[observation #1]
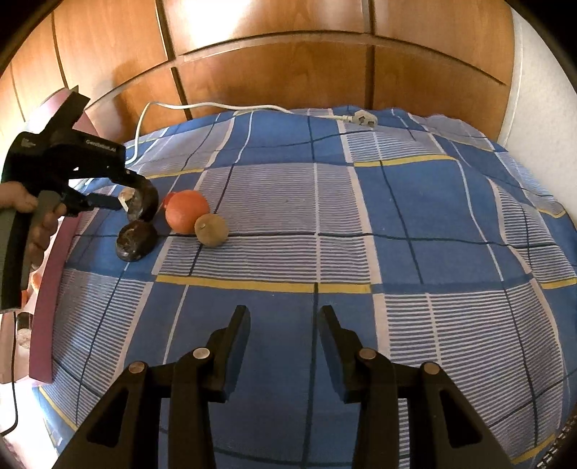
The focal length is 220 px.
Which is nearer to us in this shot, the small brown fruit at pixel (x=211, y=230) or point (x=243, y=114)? I'd say the small brown fruit at pixel (x=211, y=230).
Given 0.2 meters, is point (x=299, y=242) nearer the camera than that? Yep
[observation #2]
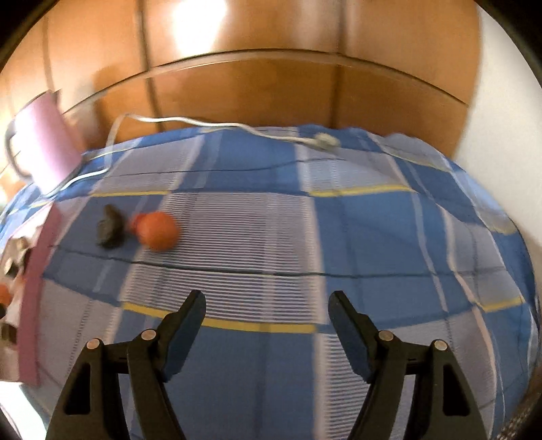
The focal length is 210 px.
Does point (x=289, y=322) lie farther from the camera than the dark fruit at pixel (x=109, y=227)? Nope
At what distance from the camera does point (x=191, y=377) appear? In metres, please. 0.114 meters.
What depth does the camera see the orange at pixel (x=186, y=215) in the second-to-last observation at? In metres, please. I'd estimate 0.165 meters.
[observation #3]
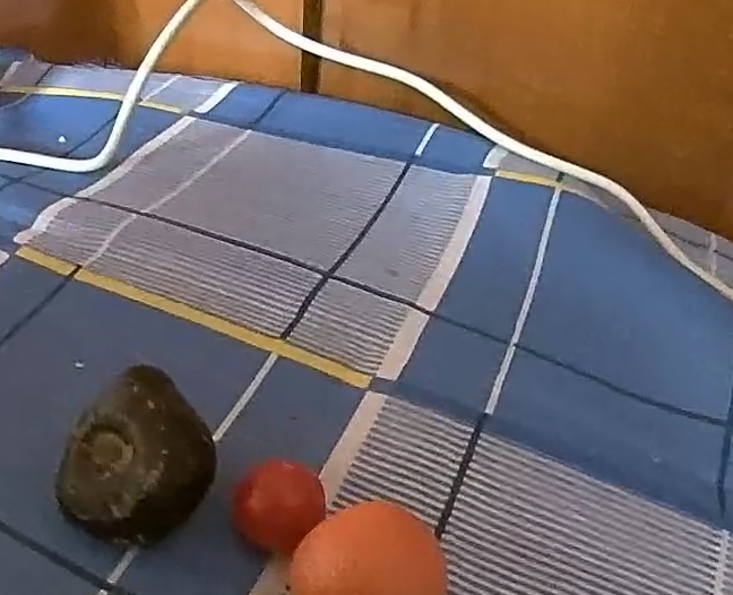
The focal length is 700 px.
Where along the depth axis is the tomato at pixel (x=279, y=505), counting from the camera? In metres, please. About 0.176 meters.
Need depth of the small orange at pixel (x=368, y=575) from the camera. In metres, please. Depth: 0.147 meters.
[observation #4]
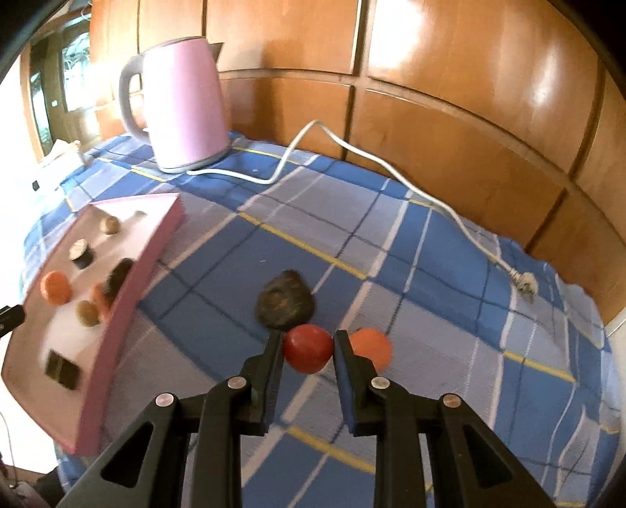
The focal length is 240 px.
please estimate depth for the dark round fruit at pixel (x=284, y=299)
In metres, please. 0.181 meters, roughly.
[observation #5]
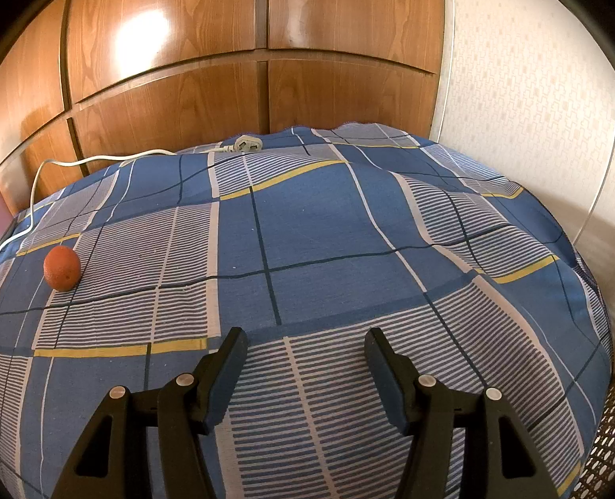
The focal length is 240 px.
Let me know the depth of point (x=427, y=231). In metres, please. 0.194 meters, roughly.
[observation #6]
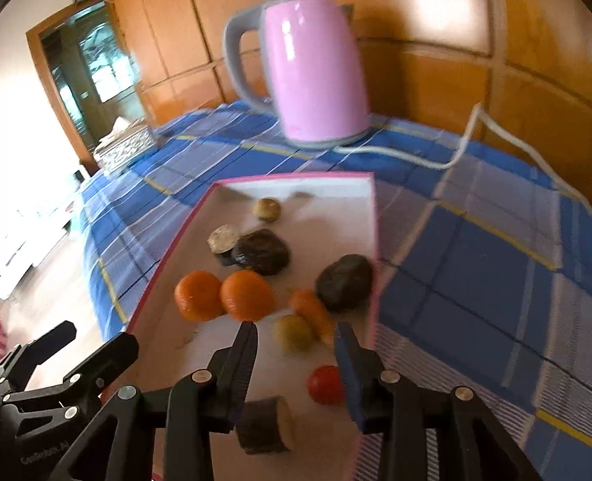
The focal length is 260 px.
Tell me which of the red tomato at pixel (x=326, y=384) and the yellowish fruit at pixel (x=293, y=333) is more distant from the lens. The yellowish fruit, by depth.
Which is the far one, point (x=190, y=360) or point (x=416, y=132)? Point (x=416, y=132) lies farther out.
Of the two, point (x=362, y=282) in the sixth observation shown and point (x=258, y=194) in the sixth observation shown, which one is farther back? The farther one is point (x=258, y=194) in the sixth observation shown.
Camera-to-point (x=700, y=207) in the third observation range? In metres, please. Depth: 0.389 meters.
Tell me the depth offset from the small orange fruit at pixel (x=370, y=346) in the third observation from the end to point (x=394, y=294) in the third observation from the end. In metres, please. Around 0.068 meters deeper.
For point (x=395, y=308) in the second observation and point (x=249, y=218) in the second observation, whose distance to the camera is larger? My answer is point (x=249, y=218) in the second observation.
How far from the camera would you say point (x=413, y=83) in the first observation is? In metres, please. Roughly 0.287 meters.
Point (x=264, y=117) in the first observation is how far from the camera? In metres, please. It's about 0.296 meters away.
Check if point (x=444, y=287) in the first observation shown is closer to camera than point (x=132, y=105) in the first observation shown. Yep
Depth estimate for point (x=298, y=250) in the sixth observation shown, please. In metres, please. 0.232 meters, roughly.
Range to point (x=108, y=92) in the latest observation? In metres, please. Close to 2.737 meters.
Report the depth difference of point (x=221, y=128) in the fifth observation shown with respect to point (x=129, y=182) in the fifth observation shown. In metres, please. It's 0.122 meters farther away.
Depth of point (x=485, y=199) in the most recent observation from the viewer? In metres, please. Roughly 0.242 meters from the viewpoint.
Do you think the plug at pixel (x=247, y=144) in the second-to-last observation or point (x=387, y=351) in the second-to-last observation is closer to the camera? I'd say point (x=387, y=351) in the second-to-last observation.
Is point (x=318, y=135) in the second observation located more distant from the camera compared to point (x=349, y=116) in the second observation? Nope
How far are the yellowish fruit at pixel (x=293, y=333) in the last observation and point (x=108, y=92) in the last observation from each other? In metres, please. Somewhere around 4.655 meters.
